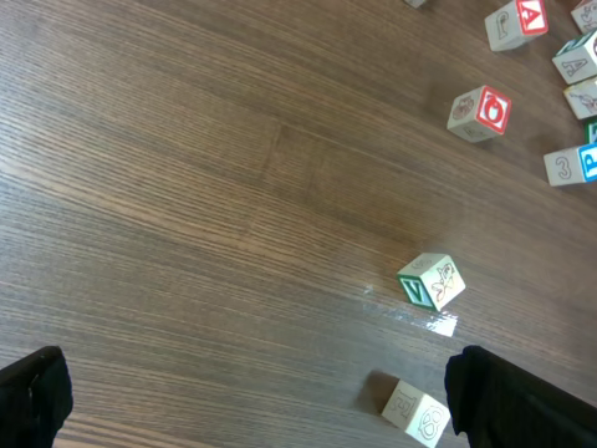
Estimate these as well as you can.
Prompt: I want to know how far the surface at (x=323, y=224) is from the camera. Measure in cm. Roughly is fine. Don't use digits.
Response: Thirty centimetres.

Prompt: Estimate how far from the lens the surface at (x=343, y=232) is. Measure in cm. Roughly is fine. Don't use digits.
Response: Thirty centimetres.

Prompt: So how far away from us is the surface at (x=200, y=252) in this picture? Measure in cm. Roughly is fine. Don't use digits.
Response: Twenty-six centimetres.

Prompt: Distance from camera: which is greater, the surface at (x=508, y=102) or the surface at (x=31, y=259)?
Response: The surface at (x=508, y=102).

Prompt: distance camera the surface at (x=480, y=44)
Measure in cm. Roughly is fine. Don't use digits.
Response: Thirty-six centimetres.

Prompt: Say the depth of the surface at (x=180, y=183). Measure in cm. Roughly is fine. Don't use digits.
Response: Twenty-six centimetres.

